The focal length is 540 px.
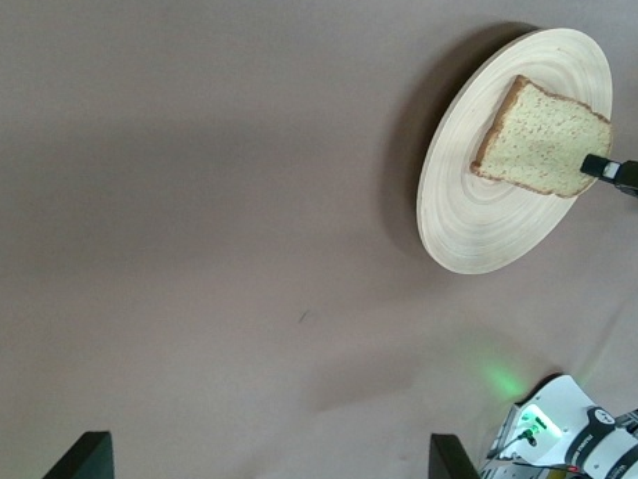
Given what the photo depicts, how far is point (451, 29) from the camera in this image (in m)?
0.551

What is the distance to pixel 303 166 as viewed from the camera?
53.8cm

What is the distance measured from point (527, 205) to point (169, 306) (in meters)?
0.480

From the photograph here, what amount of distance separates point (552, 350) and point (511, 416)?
16.5cm

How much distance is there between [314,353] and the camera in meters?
0.684

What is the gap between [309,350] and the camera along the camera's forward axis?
2.214ft

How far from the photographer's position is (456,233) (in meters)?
0.665

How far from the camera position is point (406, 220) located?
652 mm

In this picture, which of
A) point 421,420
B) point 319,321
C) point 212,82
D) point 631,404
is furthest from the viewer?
point 631,404

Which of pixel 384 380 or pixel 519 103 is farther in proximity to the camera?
pixel 384 380

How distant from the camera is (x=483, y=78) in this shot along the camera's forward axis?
54.8 centimetres

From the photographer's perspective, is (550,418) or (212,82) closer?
(212,82)

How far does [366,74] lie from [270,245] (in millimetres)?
195

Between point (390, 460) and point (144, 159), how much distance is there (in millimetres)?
712

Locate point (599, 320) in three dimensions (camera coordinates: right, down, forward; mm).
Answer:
(566, 164, 1083)

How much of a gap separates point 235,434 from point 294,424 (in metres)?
0.090

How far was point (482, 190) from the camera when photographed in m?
0.673

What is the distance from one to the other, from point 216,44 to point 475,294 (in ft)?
1.779

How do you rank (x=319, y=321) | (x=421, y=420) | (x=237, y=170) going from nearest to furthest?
(x=237, y=170) < (x=319, y=321) < (x=421, y=420)

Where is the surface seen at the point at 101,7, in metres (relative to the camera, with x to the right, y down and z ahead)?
(-0.154, -0.164, 0.381)

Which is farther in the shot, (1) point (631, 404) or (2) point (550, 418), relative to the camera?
(1) point (631, 404)

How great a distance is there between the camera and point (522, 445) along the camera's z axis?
3.611ft

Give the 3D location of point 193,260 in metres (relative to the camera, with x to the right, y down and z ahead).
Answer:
(-0.124, 0.021, 0.524)
